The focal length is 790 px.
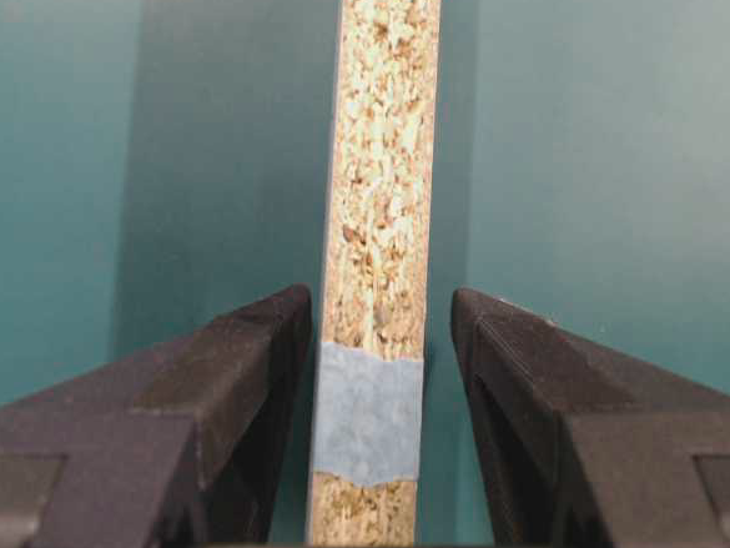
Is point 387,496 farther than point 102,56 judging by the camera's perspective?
No

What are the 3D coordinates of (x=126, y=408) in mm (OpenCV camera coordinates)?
(-22, 13, 73)

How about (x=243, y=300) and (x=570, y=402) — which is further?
(x=243, y=300)

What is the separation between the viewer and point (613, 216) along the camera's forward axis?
0.428ft

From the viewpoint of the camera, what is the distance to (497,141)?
0.13 metres

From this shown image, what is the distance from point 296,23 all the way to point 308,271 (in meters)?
0.04

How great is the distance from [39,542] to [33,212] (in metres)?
0.07

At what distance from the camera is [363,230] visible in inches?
3.46

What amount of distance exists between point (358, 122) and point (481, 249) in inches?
1.79

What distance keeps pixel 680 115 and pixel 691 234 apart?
20 millimetres

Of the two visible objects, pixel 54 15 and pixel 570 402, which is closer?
pixel 570 402

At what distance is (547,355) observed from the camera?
3.63 inches

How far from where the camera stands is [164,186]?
0.12 meters

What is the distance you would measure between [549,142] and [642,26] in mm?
26

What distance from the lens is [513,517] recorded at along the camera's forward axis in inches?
3.97

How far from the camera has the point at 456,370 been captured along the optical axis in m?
0.13

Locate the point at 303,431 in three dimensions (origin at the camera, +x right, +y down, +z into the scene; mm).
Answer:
(-9, 24, 123)

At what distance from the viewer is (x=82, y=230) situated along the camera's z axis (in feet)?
0.39

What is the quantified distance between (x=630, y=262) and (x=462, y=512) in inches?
1.92

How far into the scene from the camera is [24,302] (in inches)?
4.62

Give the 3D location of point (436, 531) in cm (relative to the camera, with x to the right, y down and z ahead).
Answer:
(1.1, 4.1, 12.5)
